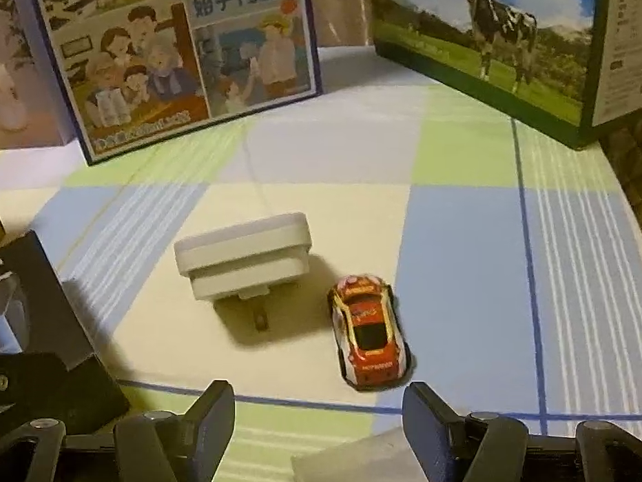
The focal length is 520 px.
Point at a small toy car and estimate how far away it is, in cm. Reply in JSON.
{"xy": [373, 357], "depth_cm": 22.2}
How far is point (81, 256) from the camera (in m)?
0.328
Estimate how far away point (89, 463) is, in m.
0.084
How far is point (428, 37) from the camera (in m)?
0.444
